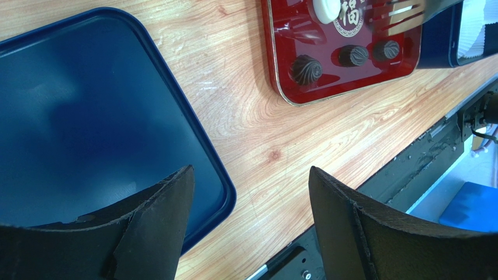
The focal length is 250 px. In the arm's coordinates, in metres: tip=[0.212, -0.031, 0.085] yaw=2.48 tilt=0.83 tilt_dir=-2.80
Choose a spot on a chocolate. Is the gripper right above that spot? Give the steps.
Chocolate: at (307, 70)
Spot straight below the gripper: (204, 148)
Offset right in the image ≈ 0.103 m
Offset up in the image ≈ 0.068 m
Image right, in the arm's axes = (cos(yaw), sin(yaw)) = (cos(2.48), sin(2.48)) = (-0.789, 0.614)
Image up, in the arm's axes = (-sin(yaw), cos(yaw)) = (-0.614, -0.789)
Move = offset right * image right + offset up * image up = 0.103 * (-0.789, 0.614) + 0.068 * (-0.614, -0.789) = (-0.123, 0.010) m
New position = tip + move = (0.212, -0.031) + (-0.123, 0.010) = (0.089, -0.021) m
Distance to move = sqrt((-0.123)^2 + 0.010^2) = 0.123 m
Lined up (within 0.02 m)? 0.123 >= 0.02, so no
